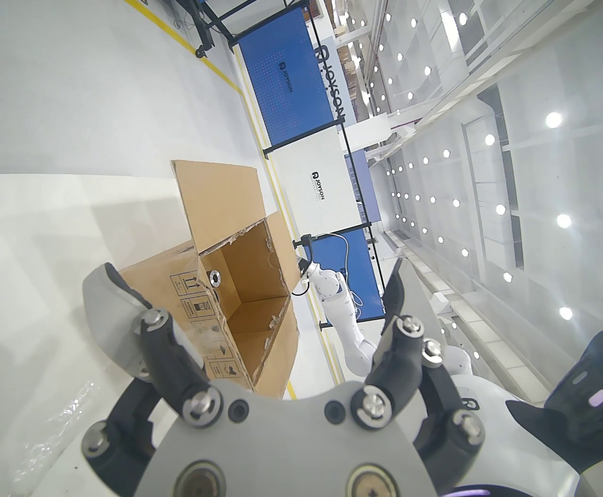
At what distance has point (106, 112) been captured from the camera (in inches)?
40.93

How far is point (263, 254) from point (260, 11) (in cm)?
357.0

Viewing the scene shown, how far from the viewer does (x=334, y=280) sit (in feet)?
2.567

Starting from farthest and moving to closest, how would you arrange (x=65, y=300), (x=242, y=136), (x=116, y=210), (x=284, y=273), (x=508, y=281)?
(x=508, y=281) → (x=242, y=136) → (x=284, y=273) → (x=116, y=210) → (x=65, y=300)

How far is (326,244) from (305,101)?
196.3cm

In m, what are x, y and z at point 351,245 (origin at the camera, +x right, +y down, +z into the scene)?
(0.924, -0.097, 3.278)

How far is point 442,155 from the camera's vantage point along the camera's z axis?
542.2 centimetres

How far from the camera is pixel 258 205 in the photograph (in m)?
0.524

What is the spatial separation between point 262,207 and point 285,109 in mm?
3073

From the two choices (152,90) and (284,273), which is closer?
(284,273)

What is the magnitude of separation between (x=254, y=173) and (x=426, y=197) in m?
7.297

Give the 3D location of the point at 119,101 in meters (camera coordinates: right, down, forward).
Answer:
(-0.894, -0.802, 1.125)

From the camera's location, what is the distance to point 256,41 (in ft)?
9.435

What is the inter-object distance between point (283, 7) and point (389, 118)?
324.6 cm

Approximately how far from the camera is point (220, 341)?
327 mm

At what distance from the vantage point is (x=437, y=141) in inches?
213.16

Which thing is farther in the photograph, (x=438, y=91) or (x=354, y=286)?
(x=438, y=91)

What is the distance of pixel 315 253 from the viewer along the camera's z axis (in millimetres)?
3455

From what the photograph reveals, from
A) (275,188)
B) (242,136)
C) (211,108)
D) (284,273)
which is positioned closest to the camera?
(284,273)

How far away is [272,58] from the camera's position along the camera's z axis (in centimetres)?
287.6

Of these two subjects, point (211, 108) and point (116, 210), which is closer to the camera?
point (116, 210)

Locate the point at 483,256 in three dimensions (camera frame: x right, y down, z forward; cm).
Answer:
(444.5, 9.4, 494.0)

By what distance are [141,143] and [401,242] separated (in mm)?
7055
